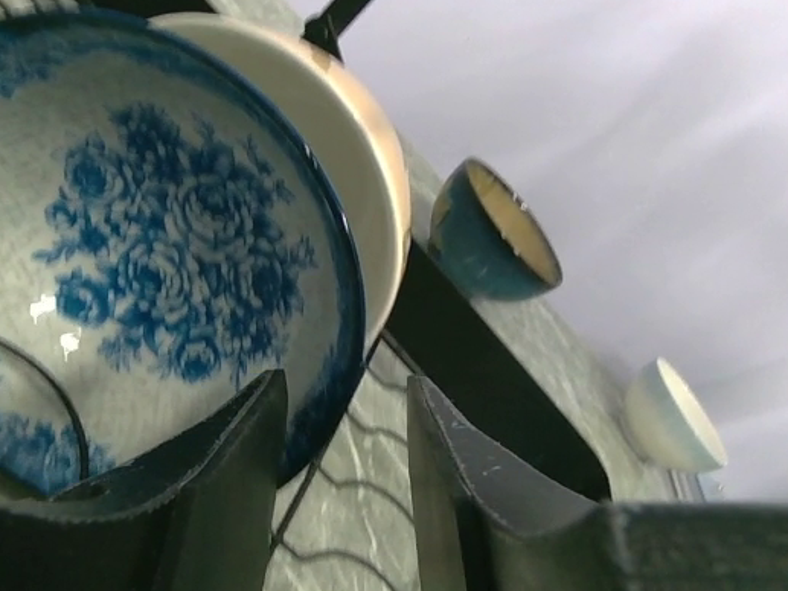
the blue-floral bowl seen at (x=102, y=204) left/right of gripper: Left.
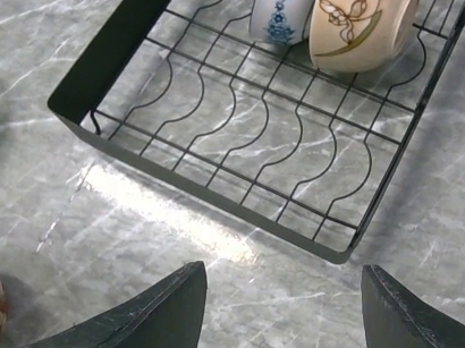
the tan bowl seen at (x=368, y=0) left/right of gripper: Right.
